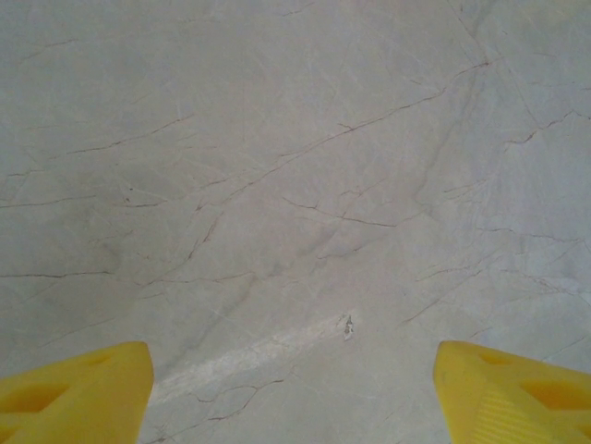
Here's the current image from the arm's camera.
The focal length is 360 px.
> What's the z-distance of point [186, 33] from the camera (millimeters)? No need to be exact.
Roughly 132 millimetres.
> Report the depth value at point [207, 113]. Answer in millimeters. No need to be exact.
Roughly 137 millimetres.
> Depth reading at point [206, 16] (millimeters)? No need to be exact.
Roughly 134 millimetres.
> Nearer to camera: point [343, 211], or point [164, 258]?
Point [164, 258].
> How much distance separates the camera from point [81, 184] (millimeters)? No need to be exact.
Roughly 121 millimetres.
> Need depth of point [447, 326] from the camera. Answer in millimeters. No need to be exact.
Roughly 195 millimetres.
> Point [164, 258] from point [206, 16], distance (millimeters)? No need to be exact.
Roughly 91 millimetres.
